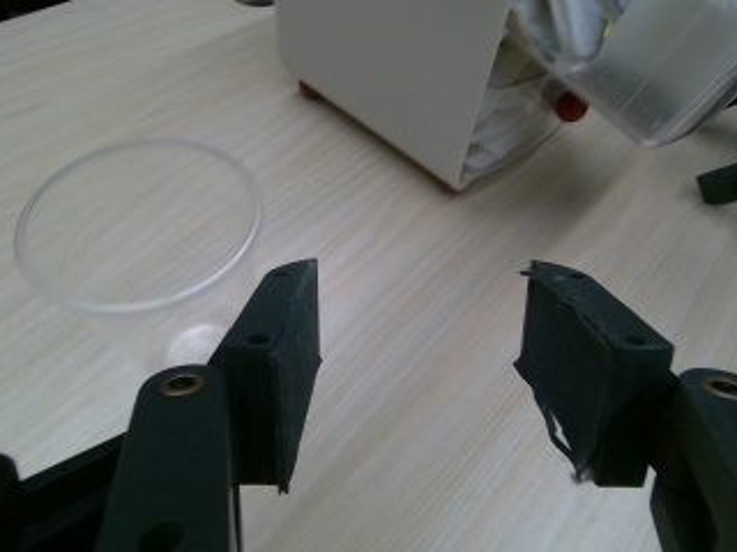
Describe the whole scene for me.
A black two-fingered gripper is open over a light wood-grain table. An empty clear plastic cup stands on the left, and a whitish box with small red feet is at the top. A clear bin is tilted out at the upper right, with pale items in and below it.
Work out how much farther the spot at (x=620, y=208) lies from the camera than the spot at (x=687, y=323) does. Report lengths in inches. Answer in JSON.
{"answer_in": 1.9}
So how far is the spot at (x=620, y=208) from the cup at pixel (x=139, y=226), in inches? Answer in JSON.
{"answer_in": 10.6}
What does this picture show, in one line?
A wrist-camera view of an open black gripper above a pale wooden table with a clear round container and a light-coloured box with red feet.
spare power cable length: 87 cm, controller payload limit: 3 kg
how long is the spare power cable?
The spare power cable is 87 cm long.
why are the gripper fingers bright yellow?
They're not yellow, they're black.
